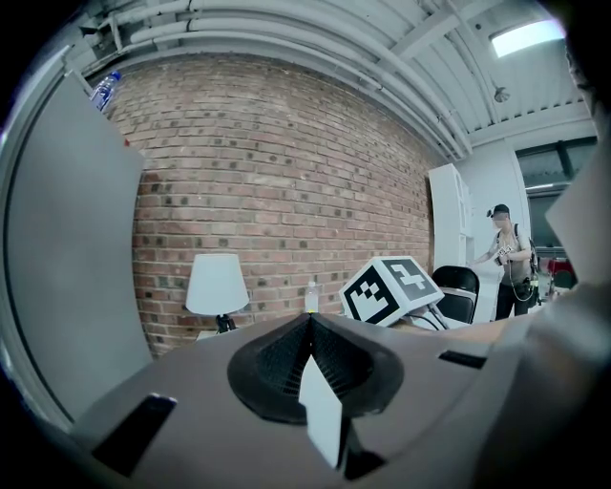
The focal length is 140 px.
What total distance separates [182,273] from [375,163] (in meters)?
1.30

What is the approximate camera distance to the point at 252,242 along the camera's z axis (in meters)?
0.61

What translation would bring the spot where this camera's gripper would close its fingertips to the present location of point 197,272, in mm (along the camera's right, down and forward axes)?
(-344, 44, 268)

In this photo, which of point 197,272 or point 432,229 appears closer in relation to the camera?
point 197,272

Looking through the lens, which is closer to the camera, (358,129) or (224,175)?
(224,175)

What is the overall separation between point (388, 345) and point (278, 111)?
1.00 meters

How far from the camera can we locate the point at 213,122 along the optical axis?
523 mm

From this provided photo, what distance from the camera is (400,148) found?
1.04 m

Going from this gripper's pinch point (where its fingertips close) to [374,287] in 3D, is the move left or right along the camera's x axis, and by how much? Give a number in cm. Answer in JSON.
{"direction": "right", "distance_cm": 6.0}

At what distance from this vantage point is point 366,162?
2.841 feet

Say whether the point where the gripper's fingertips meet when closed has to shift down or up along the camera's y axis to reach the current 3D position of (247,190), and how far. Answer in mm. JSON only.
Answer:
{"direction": "up", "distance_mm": 281}

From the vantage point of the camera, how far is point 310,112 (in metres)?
0.72

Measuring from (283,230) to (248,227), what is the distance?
156 mm

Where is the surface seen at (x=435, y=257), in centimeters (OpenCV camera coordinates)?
(123.2, 15.5, 110.1)

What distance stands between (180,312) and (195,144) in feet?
2.54

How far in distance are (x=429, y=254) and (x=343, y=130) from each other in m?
1.36

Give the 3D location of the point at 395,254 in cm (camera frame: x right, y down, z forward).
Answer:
(65.8, 9.9, 96.4)

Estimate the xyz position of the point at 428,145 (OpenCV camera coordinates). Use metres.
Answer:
(1.581, -1.243, 1.333)

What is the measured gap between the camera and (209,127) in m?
0.52

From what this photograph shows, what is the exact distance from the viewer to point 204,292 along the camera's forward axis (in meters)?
0.36

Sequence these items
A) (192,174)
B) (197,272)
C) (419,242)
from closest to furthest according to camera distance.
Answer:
(197,272) < (192,174) < (419,242)

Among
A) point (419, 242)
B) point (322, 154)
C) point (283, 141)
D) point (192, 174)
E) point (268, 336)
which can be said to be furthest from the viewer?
point (419, 242)

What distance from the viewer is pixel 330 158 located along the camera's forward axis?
76.4cm

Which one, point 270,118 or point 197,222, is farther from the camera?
point 270,118

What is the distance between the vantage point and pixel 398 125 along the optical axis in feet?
3.53

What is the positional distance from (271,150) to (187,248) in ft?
1.97

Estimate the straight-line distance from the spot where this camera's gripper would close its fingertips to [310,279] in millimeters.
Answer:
623
